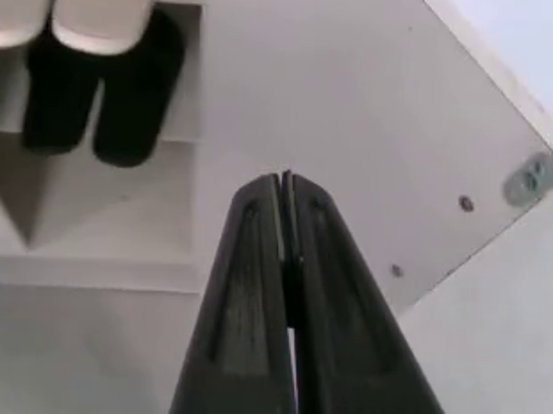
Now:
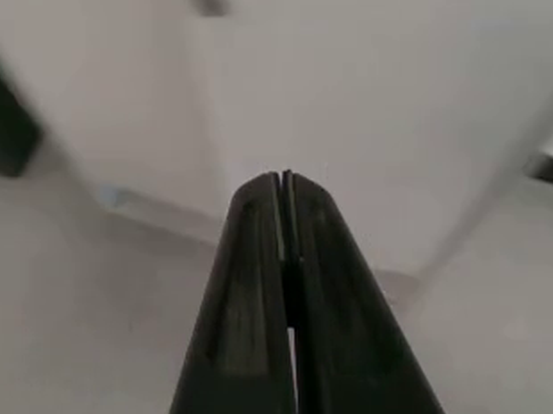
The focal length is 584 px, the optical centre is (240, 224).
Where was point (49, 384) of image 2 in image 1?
out of view
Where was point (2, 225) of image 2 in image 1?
out of view
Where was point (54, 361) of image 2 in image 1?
out of view
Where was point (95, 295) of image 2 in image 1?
out of view
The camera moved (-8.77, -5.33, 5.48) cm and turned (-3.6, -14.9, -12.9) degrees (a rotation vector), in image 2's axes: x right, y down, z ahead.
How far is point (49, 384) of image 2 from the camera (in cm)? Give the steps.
Same point in image 1: out of view, so can't triangulate
Depth ≈ 93.5 cm
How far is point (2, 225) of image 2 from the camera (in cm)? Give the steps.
Same point in image 1: out of view, so can't triangulate
Depth ≈ 104.5 cm
